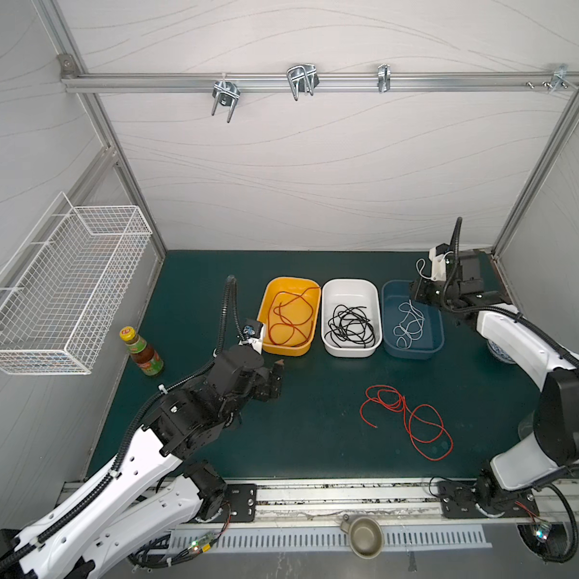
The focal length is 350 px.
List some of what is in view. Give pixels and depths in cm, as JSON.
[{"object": "tangled cable bundle", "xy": [423, 425], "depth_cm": 85.8}, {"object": "right metal hook bracket", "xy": [560, 76], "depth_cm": 78.2}, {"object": "olive green cup", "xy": [366, 535], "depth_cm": 70.3}, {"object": "horizontal metal rail", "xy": [70, 82], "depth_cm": 78.6}, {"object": "sauce bottle yellow cap", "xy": [144, 355], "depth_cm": 85.3}, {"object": "white vented cable duct", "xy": [220, 541], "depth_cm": 70.8}]
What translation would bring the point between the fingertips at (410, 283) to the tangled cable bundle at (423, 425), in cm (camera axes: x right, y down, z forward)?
1.7, 34.4, -5.7
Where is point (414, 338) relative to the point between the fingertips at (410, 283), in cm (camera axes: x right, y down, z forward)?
3.5, 15.7, 9.0
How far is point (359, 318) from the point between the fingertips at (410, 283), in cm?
21.1
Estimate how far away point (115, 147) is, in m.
0.94
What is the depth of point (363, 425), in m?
0.86
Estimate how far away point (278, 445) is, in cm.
82.9
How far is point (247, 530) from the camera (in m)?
0.72
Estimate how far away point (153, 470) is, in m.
0.45
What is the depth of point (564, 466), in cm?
46.6
